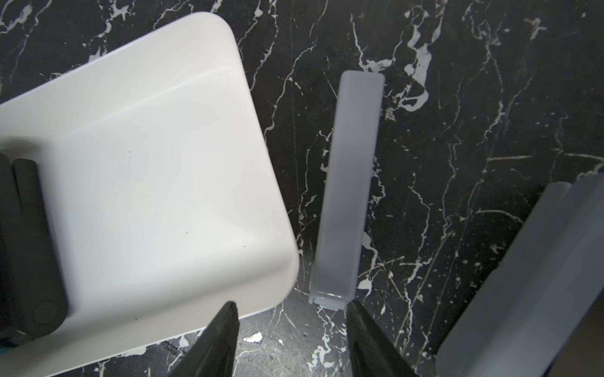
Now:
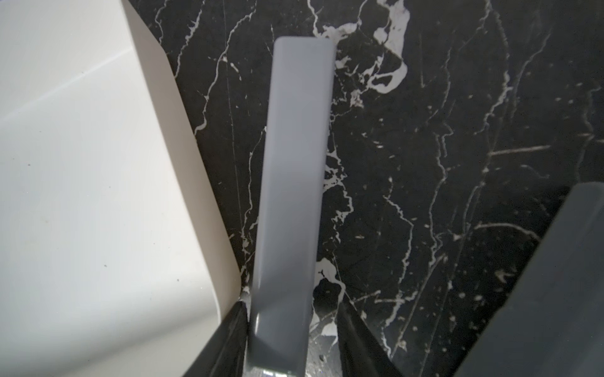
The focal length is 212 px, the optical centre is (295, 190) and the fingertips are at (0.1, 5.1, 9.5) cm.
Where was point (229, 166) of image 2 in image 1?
[291, 158]
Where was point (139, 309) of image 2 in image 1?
[214, 266]
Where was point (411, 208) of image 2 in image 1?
[429, 196]
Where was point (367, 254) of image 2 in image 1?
[395, 229]
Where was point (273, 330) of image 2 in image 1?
[333, 262]
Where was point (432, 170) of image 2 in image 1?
[445, 169]
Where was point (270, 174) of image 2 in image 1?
[337, 161]
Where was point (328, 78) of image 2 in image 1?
[378, 100]
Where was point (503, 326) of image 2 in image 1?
[495, 283]
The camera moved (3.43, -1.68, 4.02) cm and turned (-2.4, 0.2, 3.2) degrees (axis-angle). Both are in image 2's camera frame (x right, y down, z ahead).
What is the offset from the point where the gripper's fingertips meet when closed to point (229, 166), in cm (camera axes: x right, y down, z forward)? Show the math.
Same point in image 1: (291, 158)
Lens distortion: small
Without the rotation = (291, 158) rotated by (2.4, -0.2, -3.2) degrees = (288, 149)
Disparity in x = 288 − 229 = 59 px
Pixels from centre = 288 − 295 = -7 px
Depth = (focal length × move right − pixels from centre × move ahead) ÷ disparity = (212 × 3.43 − (-7) × 4.02) ÷ 59 = (727.16 − (-28.14)) ÷ 59 = 755.3 ÷ 59 = 12.8 cm
Right of the camera = (x − centre x) × depth ÷ focal length = (229 − 295) × 12.8 ÷ 212 = -4.0 cm
Down from the camera = (y − centre y) × depth ÷ focal length = (166 − 190) × 12.8 ÷ 212 = -1.4 cm
From the fingertips = (right, down, depth) − fingertips = (-4.0, -1.4, 12.8) − (0.1, 5.1, 9.5) = (-4.1, -6.5, 3.3) cm
Would closing now pinch that exact spot? no
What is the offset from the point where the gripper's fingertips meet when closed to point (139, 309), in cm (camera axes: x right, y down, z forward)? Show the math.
Same point in image 1: (214, 266)
Lens distortion: small
Without the rotation = (214, 266) rotated by (2.4, -0.2, -3.2) degrees = (218, 261)
Disparity in x = 218 − 139 = 79 px
Pixels from centre = 218 − 295 = -77 px
Depth = (focal length × move right − pixels from centre × move ahead) ÷ disparity = (212 × 3.43 − (-77) × 4.02) ÷ 79 = (727.16 − (-309.54)) ÷ 79 = 1036.7 ÷ 79 = 13.1 cm
Right of the camera ≈ -9.6 cm
Down from the camera ≈ 6.9 cm
From the fingertips = (right, down, depth) − fingertips = (-9.6, 6.9, 13.1) − (0.1, 5.1, 9.5) = (-9.7, 1.8, 3.6) cm
Would closing now pinch that exact spot? no
